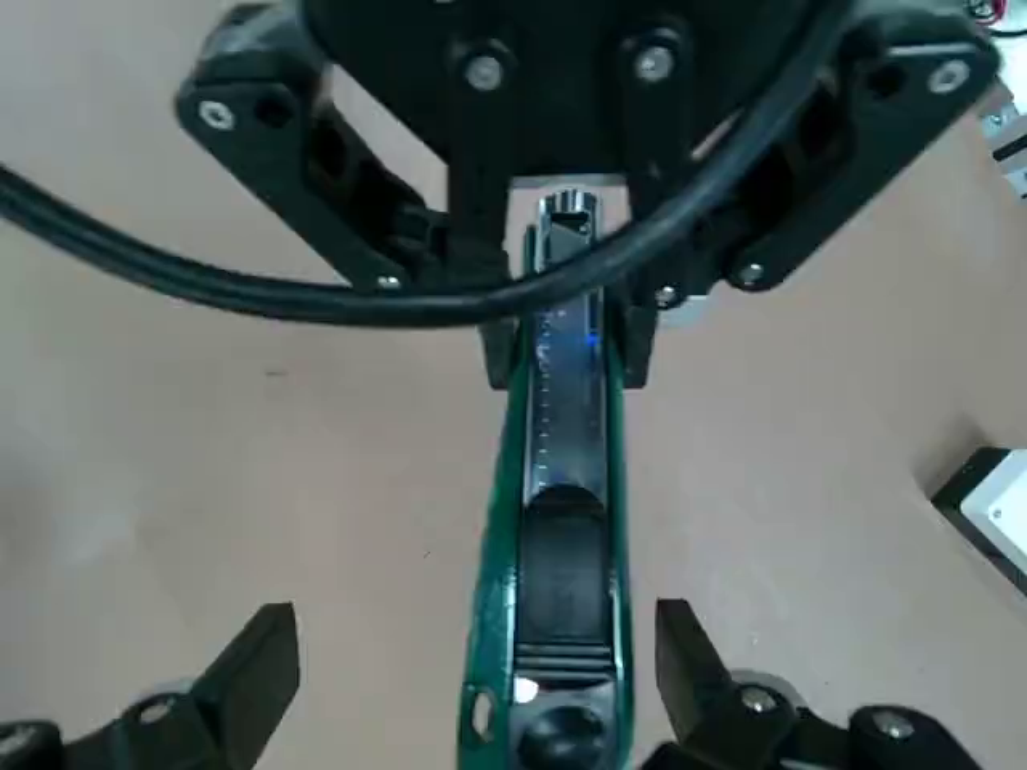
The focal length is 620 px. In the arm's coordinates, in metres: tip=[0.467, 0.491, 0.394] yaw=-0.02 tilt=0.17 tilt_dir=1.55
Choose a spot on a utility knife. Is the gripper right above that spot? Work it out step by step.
Utility knife: at (552, 531)
Where the gripper would land: (481, 605)
Gap right in the picture ≈ 0.017 m
Gap up in the picture ≈ 0.021 m
Picture right, in the arm's axes = (cos(yaw), sin(yaw)) = (cos(-0.02), sin(-0.02)) = (1.000, -0.020)
Picture up, in the arm's axes = (-sin(yaw), cos(yaw)) = (0.020, 1.000)
Move = gap right × picture right + gap up × picture up = 0.017 × (1.000, -0.020) + 0.021 × (0.020, 1.000) = (0.017, 0.021) m
Goal = tip + move = (0.467, 0.491) + (0.017, 0.021) = (0.484, 0.512) m
Length of the move = √(0.017² + 0.021²) = 0.027 m
Lined up (within 0.02 m)? 0.027 ≥ 0.02, so no
